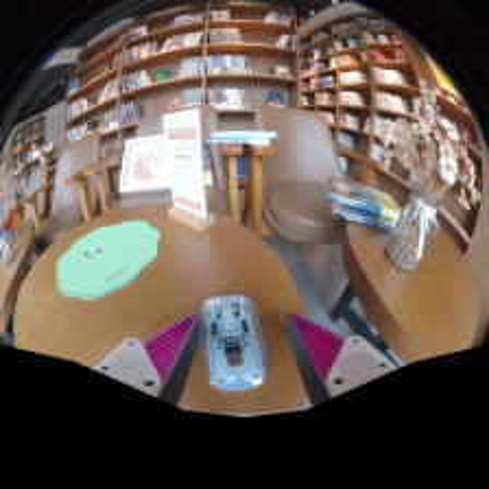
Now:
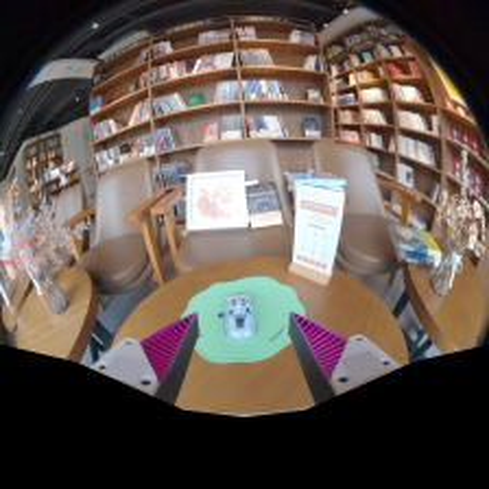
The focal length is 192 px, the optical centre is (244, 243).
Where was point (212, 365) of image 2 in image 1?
[60, 297]
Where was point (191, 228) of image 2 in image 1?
[123, 190]
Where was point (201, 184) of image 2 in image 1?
[139, 148]
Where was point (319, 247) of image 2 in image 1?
[189, 182]
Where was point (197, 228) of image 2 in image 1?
[129, 190]
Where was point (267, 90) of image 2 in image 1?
[231, 65]
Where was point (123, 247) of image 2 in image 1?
[68, 213]
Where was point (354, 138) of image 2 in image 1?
[329, 120]
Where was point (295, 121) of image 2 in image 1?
[260, 95]
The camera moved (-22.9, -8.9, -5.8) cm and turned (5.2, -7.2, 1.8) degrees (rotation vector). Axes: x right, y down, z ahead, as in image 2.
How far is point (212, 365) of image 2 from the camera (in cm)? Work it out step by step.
Match in image 1: (60, 297)
Lens distortion: too large to triangulate
Estimated depth ≈ 27.5 cm
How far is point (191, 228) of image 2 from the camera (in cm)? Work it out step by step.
Match in image 1: (123, 190)
Lens distortion: too large to triangulate
Estimated depth ≈ 90.0 cm
